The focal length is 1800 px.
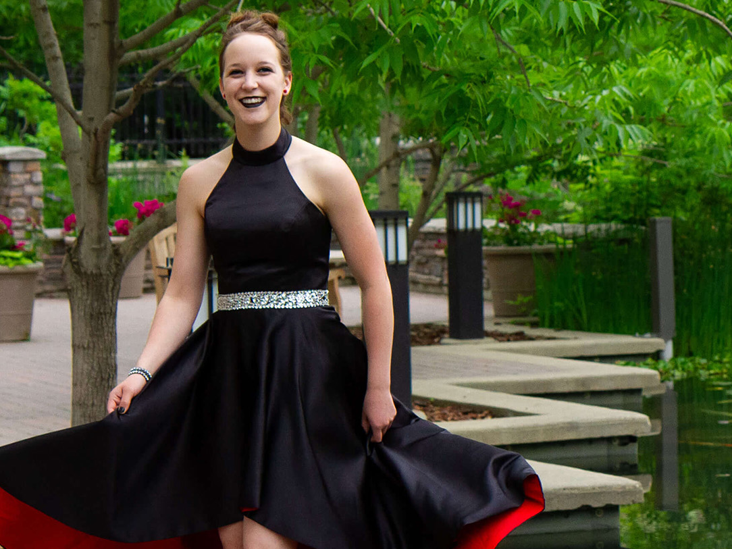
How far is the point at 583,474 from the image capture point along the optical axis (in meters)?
8.74

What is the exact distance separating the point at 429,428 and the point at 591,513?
4240 millimetres

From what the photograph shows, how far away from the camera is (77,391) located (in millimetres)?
8424

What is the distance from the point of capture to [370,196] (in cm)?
2096

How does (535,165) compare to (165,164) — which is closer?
(535,165)

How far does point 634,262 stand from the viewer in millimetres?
16293

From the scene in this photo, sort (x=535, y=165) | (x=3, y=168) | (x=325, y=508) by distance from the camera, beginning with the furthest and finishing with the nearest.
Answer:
(x=3, y=168), (x=535, y=165), (x=325, y=508)

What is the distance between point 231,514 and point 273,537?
117 mm

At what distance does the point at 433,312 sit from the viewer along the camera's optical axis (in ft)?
62.2

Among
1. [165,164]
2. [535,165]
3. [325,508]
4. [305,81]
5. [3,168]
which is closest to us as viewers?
[325,508]

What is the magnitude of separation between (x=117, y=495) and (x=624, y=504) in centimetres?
476

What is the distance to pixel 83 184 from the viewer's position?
834 cm

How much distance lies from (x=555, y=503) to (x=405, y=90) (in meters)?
2.07

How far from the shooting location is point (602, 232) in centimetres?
1665

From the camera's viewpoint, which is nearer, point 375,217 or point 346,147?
point 375,217

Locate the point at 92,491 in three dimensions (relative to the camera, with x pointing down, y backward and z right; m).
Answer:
(0.52, -4.37, -0.65)

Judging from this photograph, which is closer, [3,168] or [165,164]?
[3,168]

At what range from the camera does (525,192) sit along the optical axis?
61.1 feet

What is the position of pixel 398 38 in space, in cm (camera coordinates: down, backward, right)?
(-88, -677, 13)

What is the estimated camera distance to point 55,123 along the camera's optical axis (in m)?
24.1

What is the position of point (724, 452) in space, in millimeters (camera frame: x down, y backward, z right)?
(1113, -11072, 2239)

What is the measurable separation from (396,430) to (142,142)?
70.6 feet

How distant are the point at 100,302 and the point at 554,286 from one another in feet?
29.5
